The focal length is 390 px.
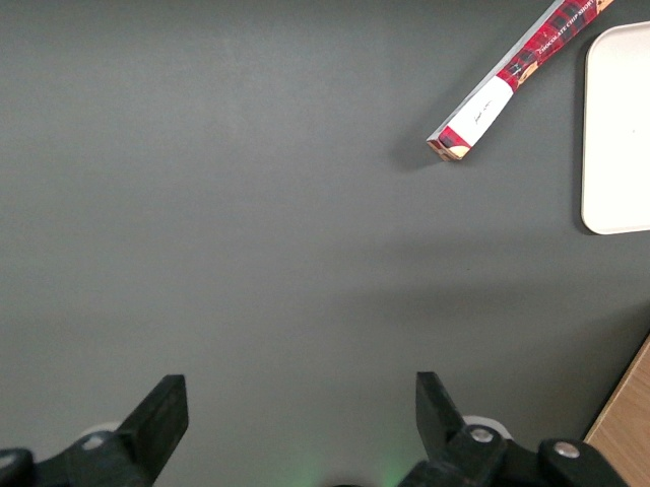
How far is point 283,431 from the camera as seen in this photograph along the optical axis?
2.165ft

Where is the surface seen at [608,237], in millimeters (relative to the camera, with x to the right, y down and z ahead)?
(407, -16, 567)

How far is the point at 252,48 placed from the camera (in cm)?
50.2

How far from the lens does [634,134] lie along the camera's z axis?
52.9cm

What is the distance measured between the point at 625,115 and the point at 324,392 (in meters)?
0.586

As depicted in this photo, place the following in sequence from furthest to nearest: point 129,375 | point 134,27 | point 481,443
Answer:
1. point 129,375
2. point 134,27
3. point 481,443

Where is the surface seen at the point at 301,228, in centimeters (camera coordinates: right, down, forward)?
(-3.8, -2.9, 56.4)

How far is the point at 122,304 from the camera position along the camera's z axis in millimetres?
594

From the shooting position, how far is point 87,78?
514 mm

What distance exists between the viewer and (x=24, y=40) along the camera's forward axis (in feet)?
1.645

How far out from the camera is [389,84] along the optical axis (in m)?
0.514

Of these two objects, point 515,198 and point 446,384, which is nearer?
point 515,198

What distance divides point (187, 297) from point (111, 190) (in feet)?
0.612

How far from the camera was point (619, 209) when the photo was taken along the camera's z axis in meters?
0.553

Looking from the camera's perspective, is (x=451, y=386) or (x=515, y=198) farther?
(x=451, y=386)

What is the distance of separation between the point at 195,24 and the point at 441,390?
536mm

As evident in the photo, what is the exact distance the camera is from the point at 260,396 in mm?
640

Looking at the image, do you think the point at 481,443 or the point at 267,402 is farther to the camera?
the point at 267,402

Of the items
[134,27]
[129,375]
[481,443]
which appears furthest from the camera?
[129,375]

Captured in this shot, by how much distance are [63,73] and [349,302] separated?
49.6cm

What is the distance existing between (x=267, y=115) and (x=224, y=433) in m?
0.518

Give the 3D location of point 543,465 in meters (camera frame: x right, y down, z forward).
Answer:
(0.050, 0.050, 0.091)

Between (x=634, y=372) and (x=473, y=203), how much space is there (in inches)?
14.36
